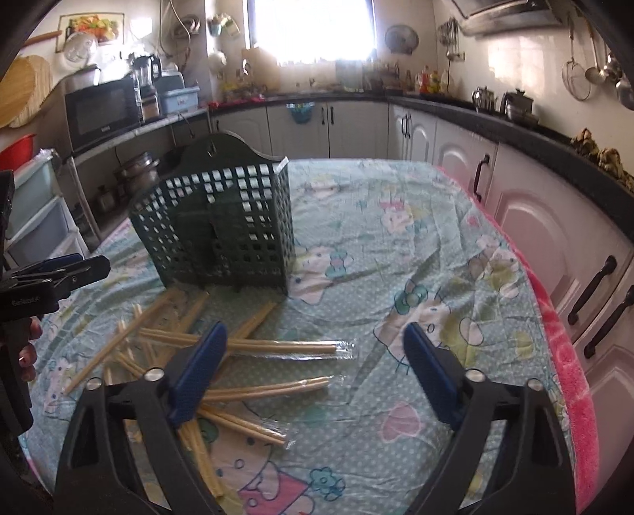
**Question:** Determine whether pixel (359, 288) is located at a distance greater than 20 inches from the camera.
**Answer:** no

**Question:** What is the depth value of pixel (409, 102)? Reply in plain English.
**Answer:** 35 inches, roughly.

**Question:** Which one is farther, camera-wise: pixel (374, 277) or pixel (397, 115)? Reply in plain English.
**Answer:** Pixel (397, 115) is farther.

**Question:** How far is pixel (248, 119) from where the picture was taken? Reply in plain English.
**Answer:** Somewhere near 57 inches.

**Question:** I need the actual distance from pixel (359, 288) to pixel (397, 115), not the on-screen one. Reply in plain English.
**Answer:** Around 53 inches.

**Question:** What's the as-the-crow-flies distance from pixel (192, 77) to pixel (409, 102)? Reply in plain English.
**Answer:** I'd say 67 inches.

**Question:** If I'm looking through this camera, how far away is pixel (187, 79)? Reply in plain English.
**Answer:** 54 inches, roughly.

